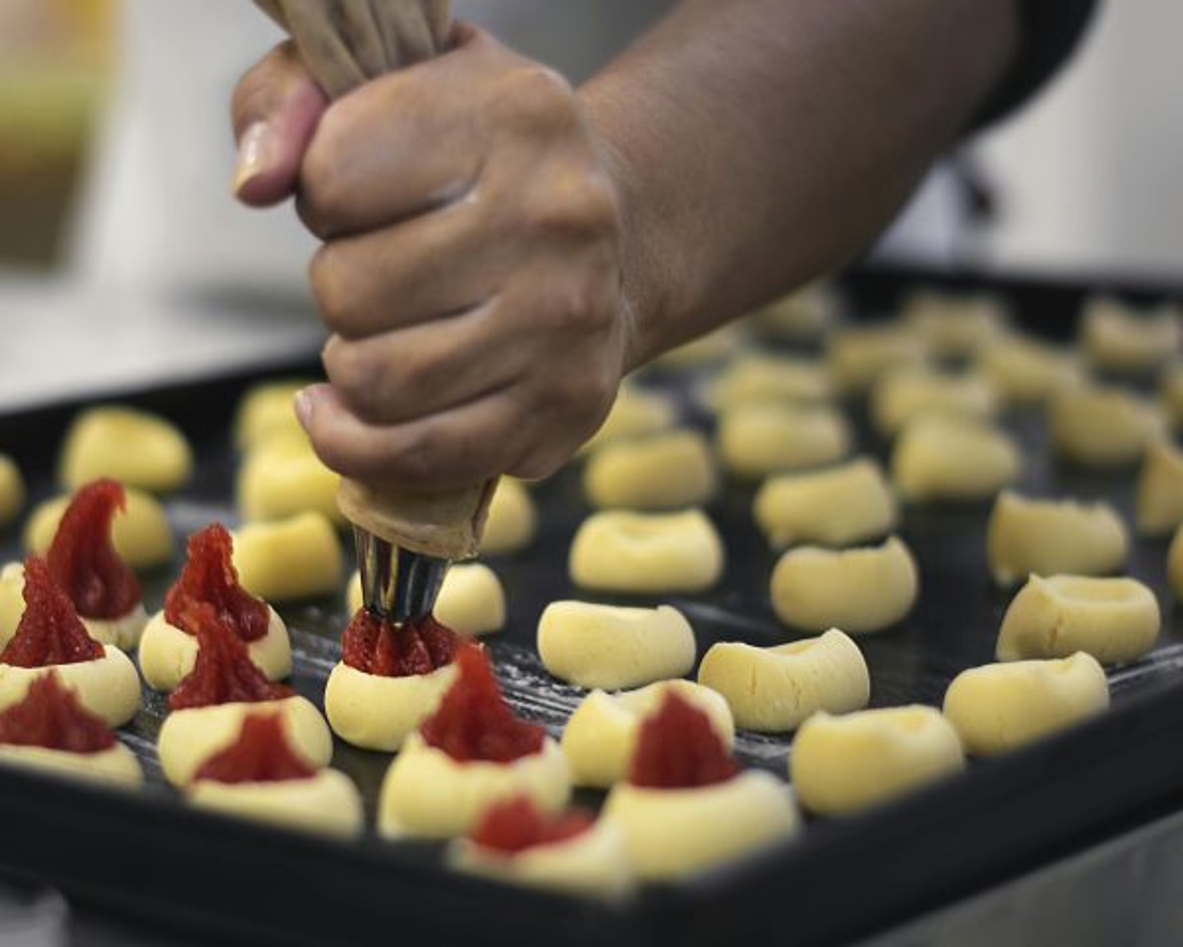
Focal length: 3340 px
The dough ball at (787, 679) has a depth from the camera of 735 millimeters.
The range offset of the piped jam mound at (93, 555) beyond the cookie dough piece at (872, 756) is 131 millimeters.
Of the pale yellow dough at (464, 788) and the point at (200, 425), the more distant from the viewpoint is the point at (200, 425).
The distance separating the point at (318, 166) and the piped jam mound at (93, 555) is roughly 196 millimeters.
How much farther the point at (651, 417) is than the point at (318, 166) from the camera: 396 millimeters.
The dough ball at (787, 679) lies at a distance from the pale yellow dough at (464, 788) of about 111 millimeters.
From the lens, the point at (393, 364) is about 644 millimeters away.
